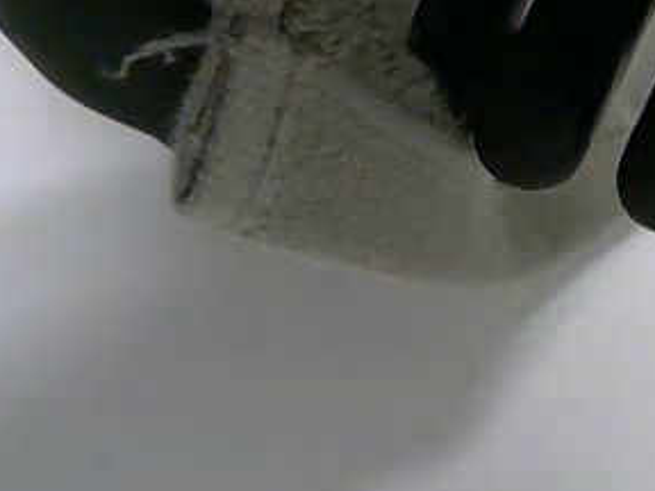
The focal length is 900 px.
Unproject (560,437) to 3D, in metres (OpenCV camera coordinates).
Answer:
(0.055, 0.045, 0.208)

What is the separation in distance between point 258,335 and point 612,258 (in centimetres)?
10.4

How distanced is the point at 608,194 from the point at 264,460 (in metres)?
0.127

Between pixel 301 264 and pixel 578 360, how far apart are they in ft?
0.245

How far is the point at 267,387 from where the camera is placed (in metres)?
0.186

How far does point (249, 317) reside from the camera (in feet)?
0.625

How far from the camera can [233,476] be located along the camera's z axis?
176 mm

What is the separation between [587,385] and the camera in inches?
8.54

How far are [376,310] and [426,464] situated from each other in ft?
0.116

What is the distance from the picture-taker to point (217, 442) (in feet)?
0.584

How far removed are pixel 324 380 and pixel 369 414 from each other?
12 millimetres

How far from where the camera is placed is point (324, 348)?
0.194 m

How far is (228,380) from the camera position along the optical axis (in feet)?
0.603

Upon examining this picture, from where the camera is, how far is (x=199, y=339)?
0.605 feet

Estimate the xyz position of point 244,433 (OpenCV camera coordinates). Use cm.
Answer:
(-1.6, 3.7, 18.1)

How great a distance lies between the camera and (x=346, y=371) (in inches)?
7.63

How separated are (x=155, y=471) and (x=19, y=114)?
7.8 cm

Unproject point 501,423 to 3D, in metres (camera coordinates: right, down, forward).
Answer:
(0.040, 0.041, 0.203)
